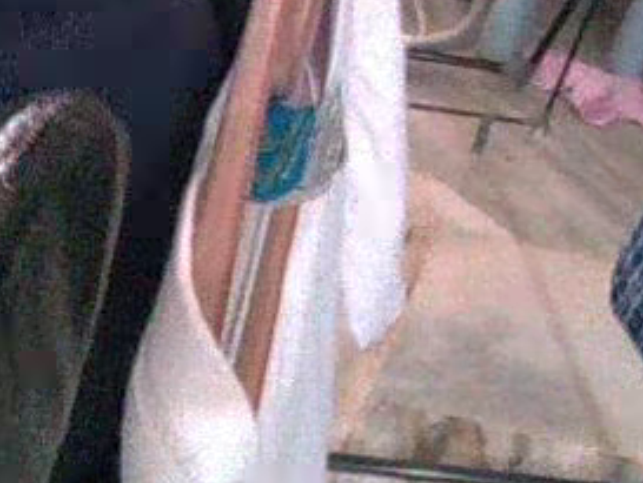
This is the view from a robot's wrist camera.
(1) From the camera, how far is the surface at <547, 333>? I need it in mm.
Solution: 1160 millimetres or so.
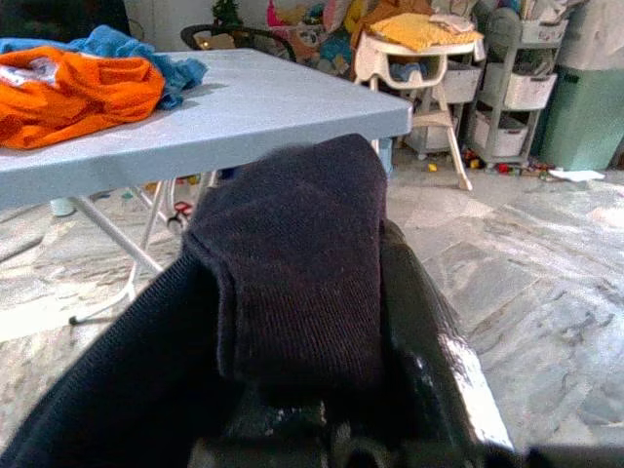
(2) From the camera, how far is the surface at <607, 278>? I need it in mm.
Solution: 1383 millimetres or so.
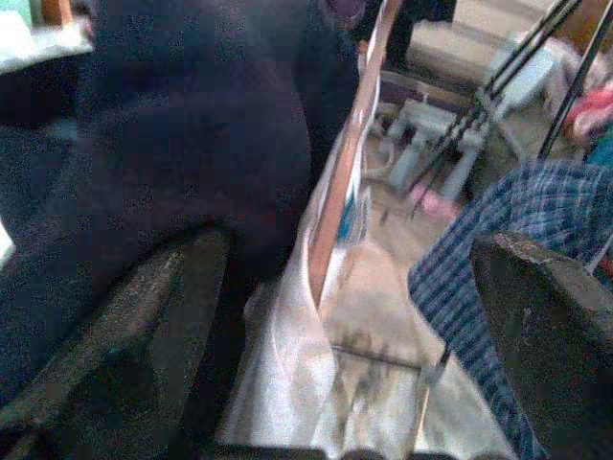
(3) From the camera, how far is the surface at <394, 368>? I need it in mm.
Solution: 921 millimetres or so.
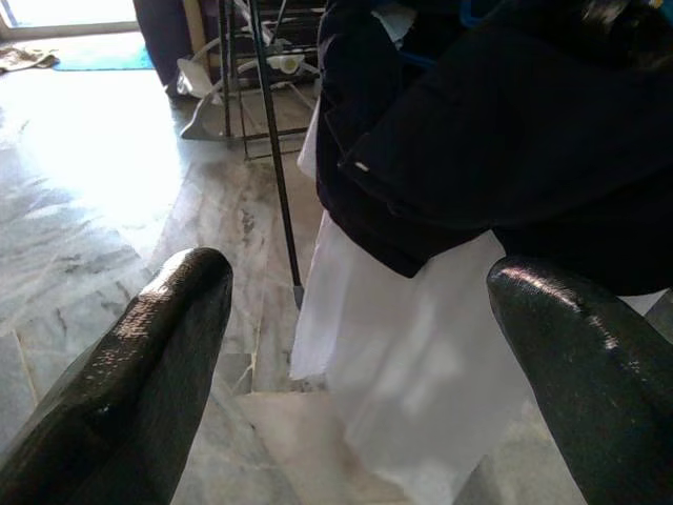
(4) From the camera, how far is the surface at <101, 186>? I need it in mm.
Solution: 1322 millimetres or so.
